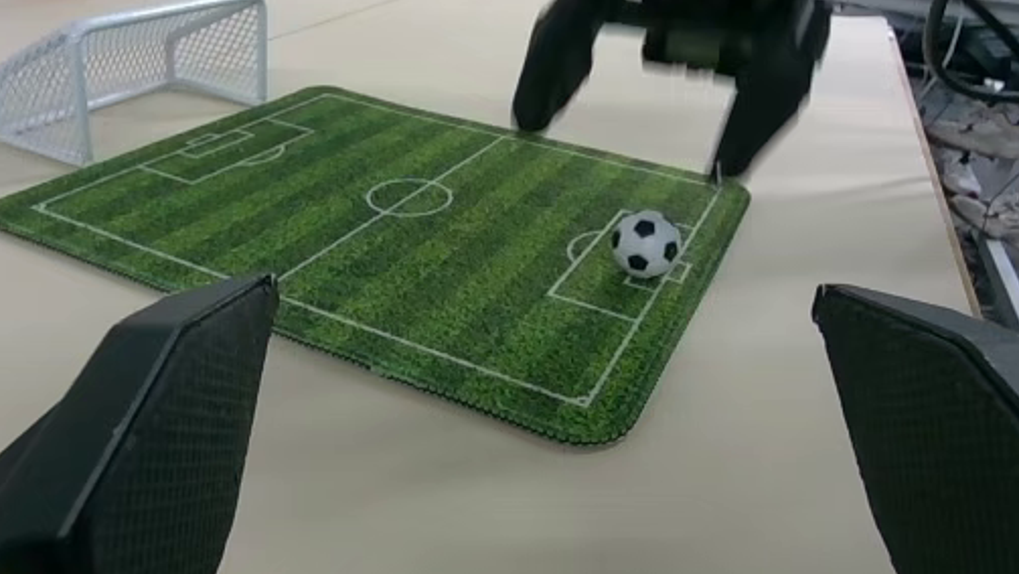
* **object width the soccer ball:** 2.4cm
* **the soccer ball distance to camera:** 26.6cm
